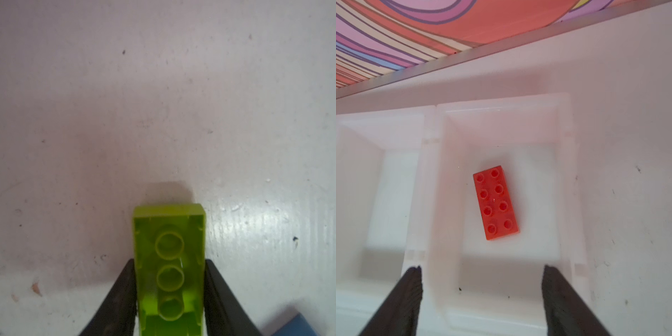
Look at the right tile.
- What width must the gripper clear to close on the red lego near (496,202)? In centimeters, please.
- 3.2 cm.
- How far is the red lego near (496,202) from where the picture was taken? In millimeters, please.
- 233 mm.
